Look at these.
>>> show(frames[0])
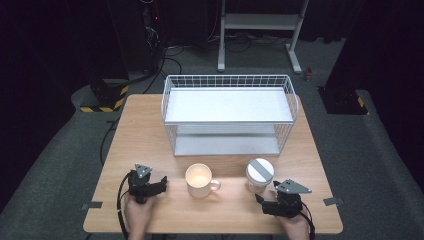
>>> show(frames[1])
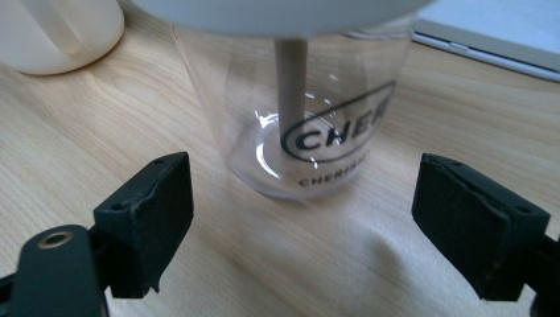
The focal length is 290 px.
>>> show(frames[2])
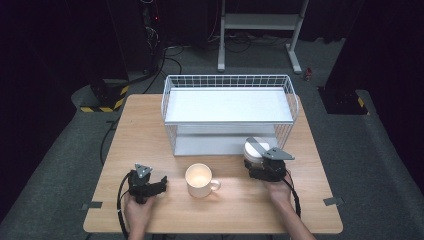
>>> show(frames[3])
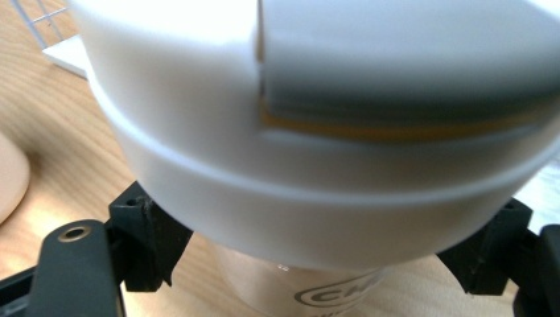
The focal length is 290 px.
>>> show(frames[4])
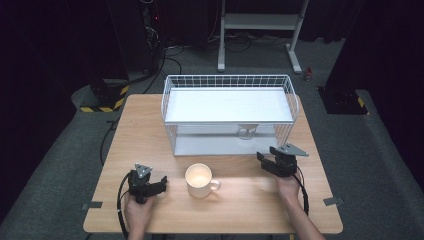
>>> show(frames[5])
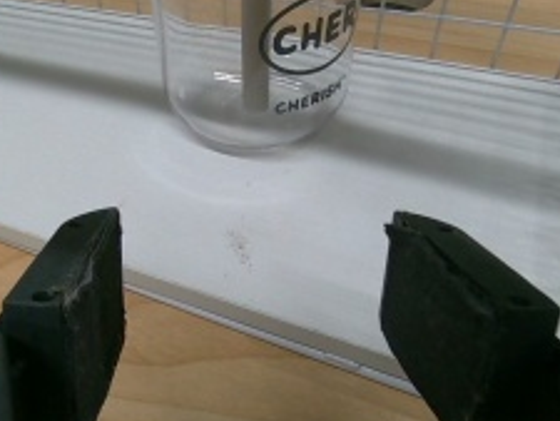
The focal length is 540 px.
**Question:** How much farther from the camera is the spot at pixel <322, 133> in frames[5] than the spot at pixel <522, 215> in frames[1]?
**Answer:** 15.5 cm

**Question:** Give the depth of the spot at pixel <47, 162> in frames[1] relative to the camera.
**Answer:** 14.7 cm

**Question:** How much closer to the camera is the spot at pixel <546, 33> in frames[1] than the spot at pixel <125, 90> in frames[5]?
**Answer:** 7.6 cm

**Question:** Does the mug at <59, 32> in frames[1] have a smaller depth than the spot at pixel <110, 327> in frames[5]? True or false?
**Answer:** false

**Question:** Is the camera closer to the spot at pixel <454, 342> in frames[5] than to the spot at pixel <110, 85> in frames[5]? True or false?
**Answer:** true

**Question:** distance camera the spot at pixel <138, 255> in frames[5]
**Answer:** 17.1 cm

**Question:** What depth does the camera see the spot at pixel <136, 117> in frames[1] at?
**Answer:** 16.3 cm

